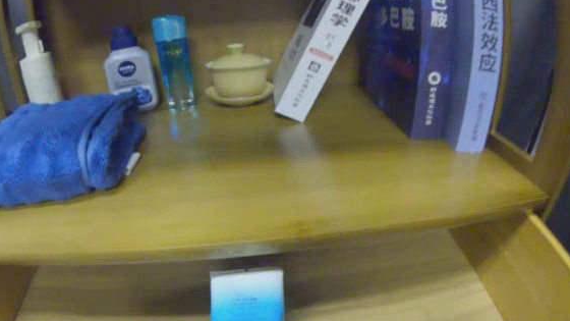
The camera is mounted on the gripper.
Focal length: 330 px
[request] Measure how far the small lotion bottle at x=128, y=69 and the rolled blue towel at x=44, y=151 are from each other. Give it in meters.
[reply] About 0.221m.
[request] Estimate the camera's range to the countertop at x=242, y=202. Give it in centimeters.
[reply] About 22.5cm.
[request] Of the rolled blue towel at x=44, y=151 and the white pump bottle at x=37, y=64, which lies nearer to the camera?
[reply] The rolled blue towel.
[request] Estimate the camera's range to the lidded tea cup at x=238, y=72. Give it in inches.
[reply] About 15.2in.
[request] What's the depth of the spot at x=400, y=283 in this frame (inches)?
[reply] About 11.1in.
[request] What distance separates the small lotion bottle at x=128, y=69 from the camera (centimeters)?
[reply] About 38.9cm.
